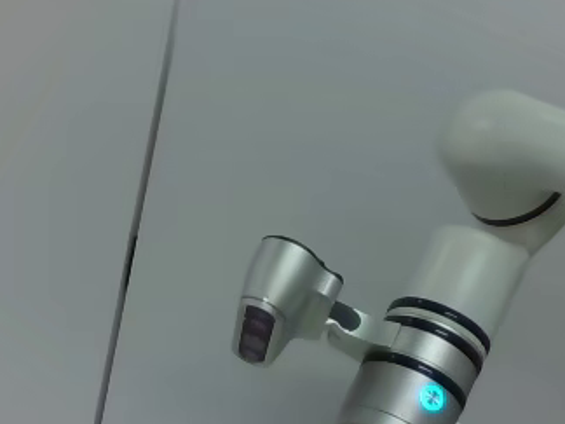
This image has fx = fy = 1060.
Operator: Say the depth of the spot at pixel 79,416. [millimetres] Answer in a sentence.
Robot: The distance between the lens and the spot at pixel 79,416 is 833mm.
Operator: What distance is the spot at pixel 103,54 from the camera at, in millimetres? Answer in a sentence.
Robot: From the viewpoint of this photo, the spot at pixel 103,54 is 809mm away.
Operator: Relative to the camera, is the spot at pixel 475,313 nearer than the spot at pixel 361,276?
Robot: Yes.
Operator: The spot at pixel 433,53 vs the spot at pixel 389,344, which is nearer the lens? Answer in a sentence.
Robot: In the depth comparison of the spot at pixel 433,53 and the spot at pixel 389,344, the closer one is the spot at pixel 389,344.
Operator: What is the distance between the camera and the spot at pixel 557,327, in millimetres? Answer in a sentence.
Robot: Looking through the camera, the spot at pixel 557,327 is about 798mm away.
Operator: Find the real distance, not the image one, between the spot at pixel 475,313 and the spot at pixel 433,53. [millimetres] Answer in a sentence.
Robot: The segment joining the spot at pixel 475,313 and the spot at pixel 433,53 has a length of 271mm.
